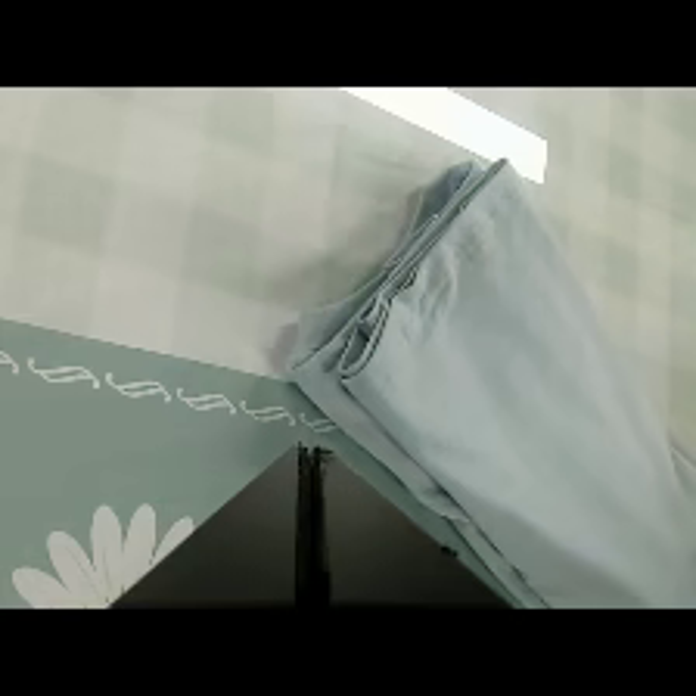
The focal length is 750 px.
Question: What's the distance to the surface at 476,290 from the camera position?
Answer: 47.3 cm.

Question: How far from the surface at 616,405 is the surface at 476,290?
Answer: 14.6 cm.

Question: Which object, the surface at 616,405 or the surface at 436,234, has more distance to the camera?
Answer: The surface at 616,405.

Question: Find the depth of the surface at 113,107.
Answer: 36.2 cm.

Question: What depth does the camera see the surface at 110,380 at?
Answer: 34.4 cm.

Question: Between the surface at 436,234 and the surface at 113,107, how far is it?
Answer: 19.9 cm.

